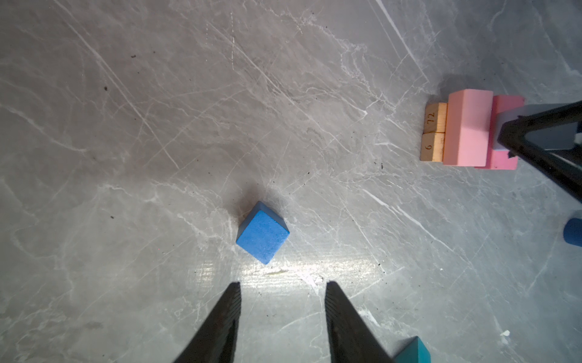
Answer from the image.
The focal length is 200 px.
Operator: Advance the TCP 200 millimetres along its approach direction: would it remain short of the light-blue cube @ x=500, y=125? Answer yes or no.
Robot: no
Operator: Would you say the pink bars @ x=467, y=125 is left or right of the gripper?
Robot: The answer is right.
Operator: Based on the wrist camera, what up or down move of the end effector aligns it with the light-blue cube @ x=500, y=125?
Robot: Around 48 millimetres up, I think.
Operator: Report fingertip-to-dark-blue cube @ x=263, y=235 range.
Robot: It measures 61 millimetres.
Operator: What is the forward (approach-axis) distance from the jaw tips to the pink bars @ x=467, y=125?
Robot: The pink bars @ x=467, y=125: 110 millimetres.
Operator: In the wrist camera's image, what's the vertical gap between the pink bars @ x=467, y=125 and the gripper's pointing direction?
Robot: 48 millimetres up in the tool frame.
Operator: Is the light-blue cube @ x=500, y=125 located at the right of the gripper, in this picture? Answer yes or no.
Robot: yes
